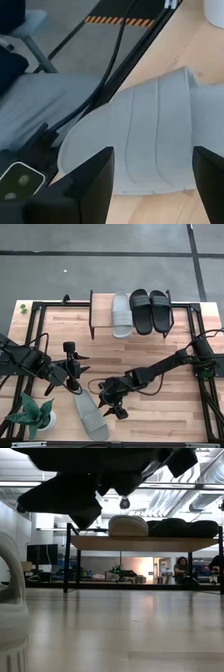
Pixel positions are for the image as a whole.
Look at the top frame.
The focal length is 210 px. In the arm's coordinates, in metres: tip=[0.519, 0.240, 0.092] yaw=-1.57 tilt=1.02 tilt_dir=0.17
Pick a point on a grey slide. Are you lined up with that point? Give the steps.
Grey slide: at (185, 134)
Spot straight below the gripper: (170, 185)
Gap right in the picture ≈ 0.016 m
Gap up in the picture ≈ 0.025 m
Picture right, in the arm's axes = (cos(yaw), sin(yaw)) = (cos(-1.57), sin(-1.57)) = (0.001, -1.000)
Picture up, in the arm's axes = (-sin(yaw), cos(yaw)) = (1.000, 0.001)
Move = gap right × picture right + gap up × picture up = 0.016 × (0.001, -1.000) + 0.025 × (1.000, 0.001) = (0.025, -0.016) m
Goal = tip + move = (0.519, 0.240) + (0.025, -0.016) = (0.544, 0.224) m
Distance to move = √(0.025² + (-0.016)²) = 0.030 m
Lined up (within 0.02 m)? 0.030 ≥ 0.02, so no
